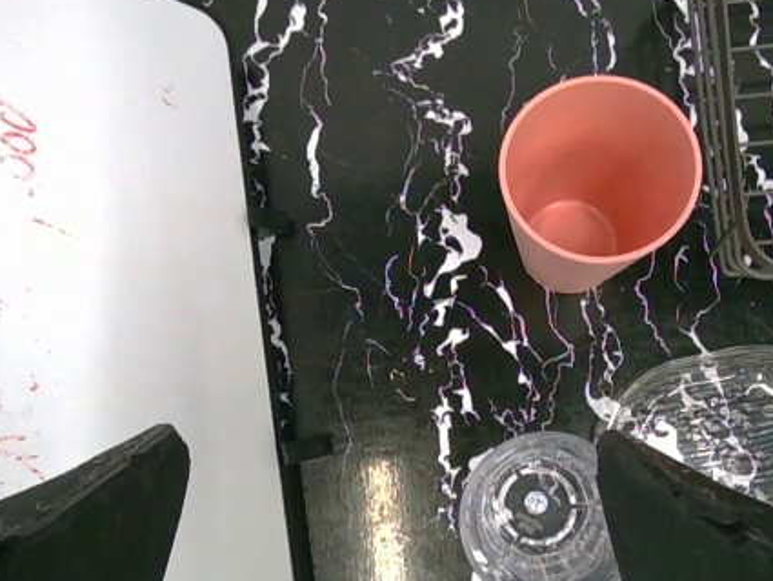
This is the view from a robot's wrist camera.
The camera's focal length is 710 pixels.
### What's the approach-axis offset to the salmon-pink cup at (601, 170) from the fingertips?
about 245 millimetres

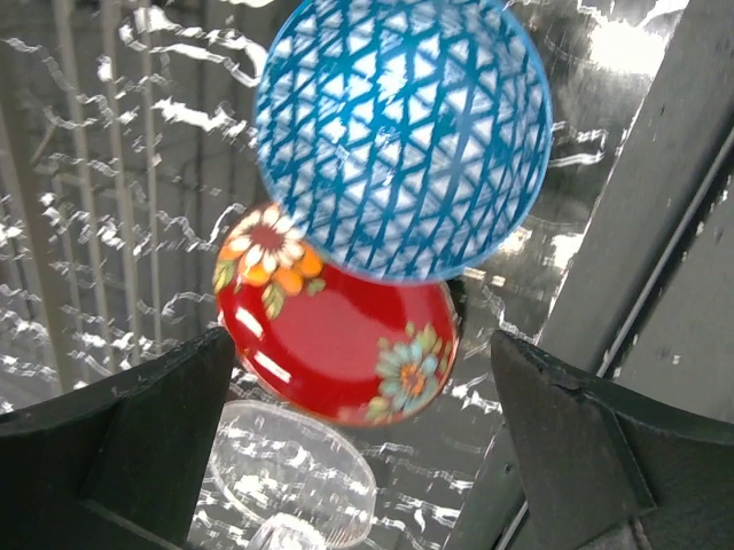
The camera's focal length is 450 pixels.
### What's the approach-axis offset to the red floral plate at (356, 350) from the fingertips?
about 70 millimetres

